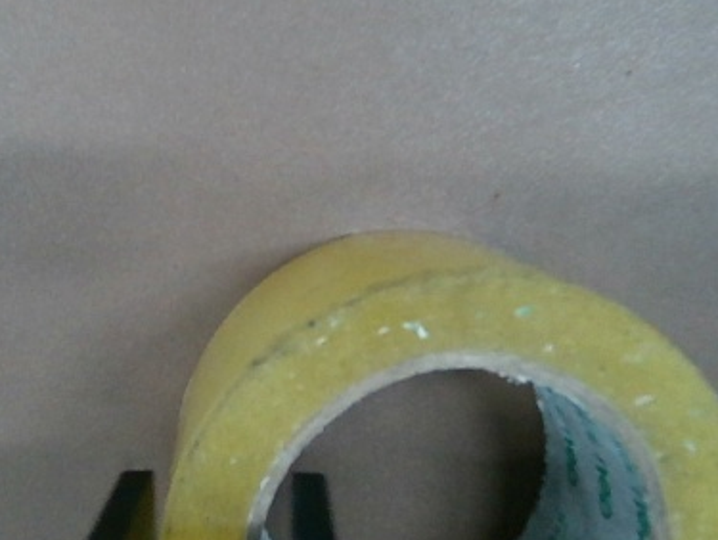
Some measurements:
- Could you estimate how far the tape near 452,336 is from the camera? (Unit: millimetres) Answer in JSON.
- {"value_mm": 129}
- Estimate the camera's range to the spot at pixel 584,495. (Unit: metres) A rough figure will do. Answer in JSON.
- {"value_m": 0.17}
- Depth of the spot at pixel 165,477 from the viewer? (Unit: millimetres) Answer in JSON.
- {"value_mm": 171}
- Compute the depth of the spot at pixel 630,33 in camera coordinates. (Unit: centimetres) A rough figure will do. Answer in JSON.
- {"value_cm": 17}
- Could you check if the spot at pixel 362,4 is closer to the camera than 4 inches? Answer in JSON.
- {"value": false}
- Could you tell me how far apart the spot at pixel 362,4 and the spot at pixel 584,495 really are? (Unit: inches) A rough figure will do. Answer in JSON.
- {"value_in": 5}
